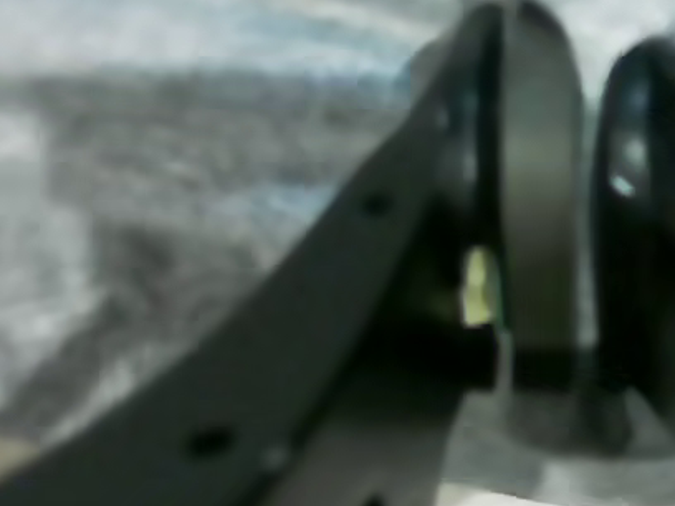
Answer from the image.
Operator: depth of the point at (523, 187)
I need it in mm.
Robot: 94 millimetres.
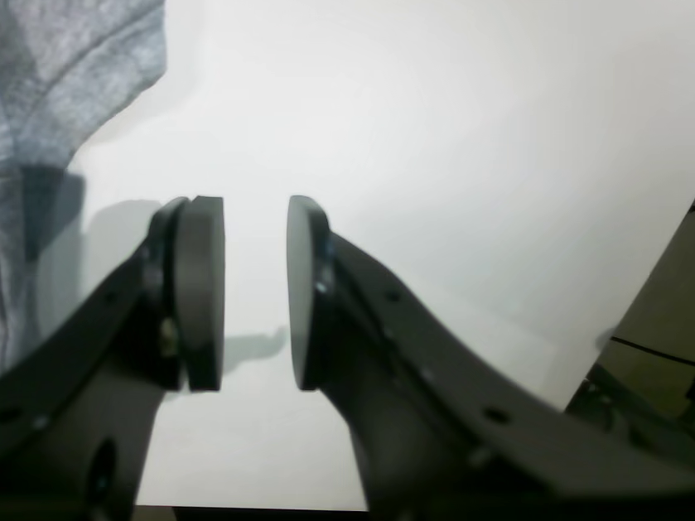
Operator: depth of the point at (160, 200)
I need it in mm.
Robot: 162 millimetres.
